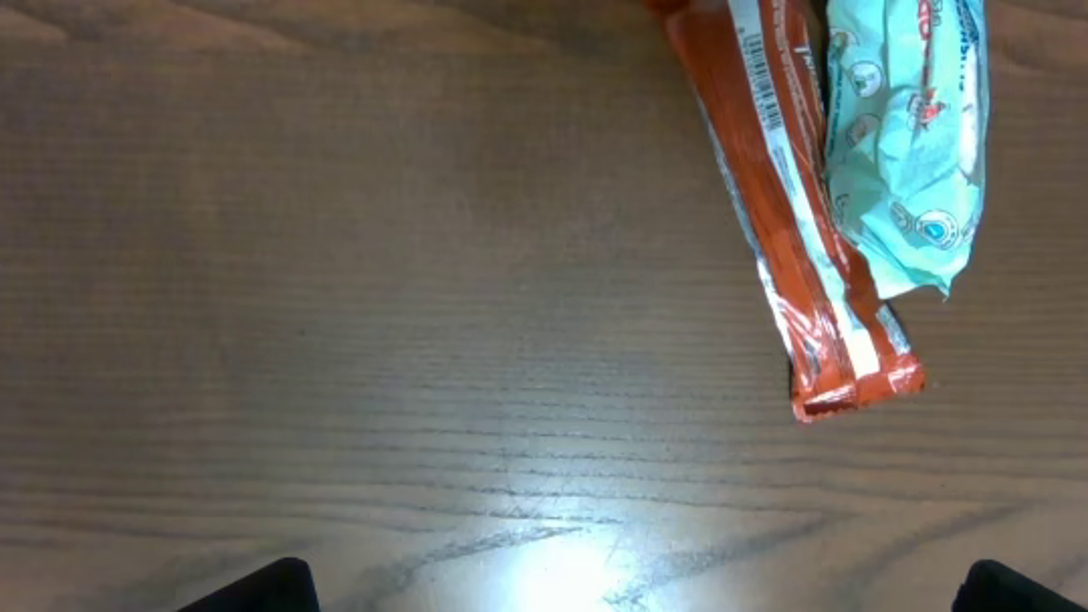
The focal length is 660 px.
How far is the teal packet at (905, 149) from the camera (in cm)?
20.1
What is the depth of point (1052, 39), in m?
0.25
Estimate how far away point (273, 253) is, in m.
0.23
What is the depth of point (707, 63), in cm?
21.8
